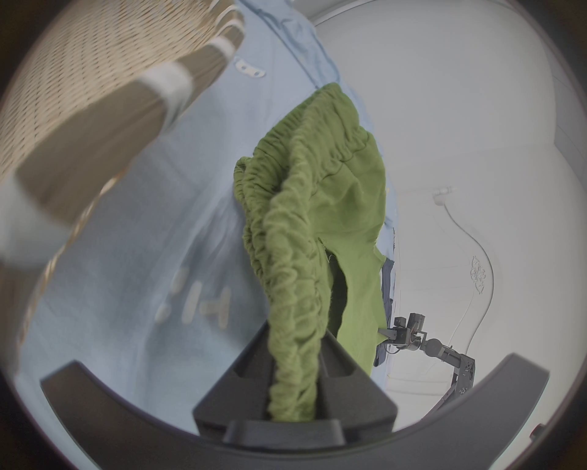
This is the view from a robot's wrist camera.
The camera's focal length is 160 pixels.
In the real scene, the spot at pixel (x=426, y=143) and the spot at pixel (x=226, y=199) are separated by 185.0 cm, point to point.
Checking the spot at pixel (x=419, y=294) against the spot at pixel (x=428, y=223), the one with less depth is the spot at pixel (x=419, y=294).
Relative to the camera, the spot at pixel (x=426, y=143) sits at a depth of 109.5 cm.
